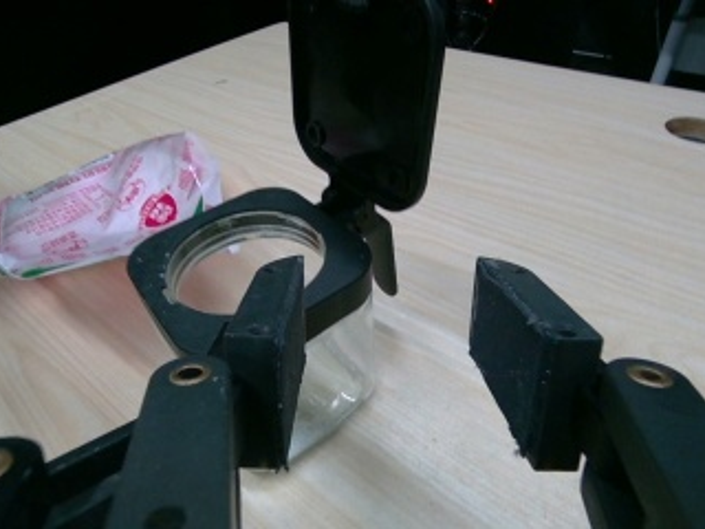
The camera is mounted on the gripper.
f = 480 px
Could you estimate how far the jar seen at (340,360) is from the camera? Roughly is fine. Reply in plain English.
The depth is 0.18 meters.
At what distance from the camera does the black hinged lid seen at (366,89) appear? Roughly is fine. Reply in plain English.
Maybe 0.16 meters.
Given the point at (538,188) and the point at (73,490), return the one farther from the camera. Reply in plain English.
It would be the point at (538,188).
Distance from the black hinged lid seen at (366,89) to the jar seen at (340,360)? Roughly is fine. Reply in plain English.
Best guess: 0.10 meters.
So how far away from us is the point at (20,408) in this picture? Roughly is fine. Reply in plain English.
That's 0.22 meters.
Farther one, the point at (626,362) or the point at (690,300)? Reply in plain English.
The point at (690,300) is more distant.
